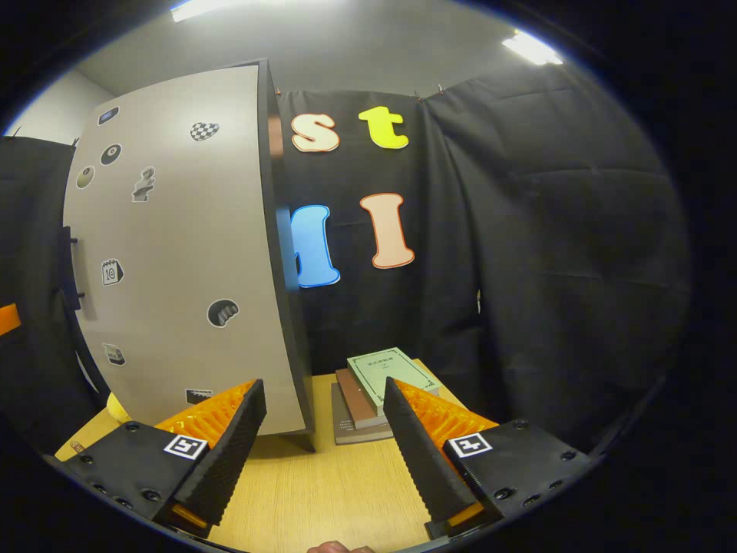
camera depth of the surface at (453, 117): 31.6 inches
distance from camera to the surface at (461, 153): 32.8 inches
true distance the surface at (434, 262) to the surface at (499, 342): 16.8 inches
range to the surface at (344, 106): 31.4 inches
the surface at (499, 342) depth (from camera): 31.5 inches
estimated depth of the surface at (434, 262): 34.9 inches
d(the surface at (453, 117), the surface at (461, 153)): 8.4 inches
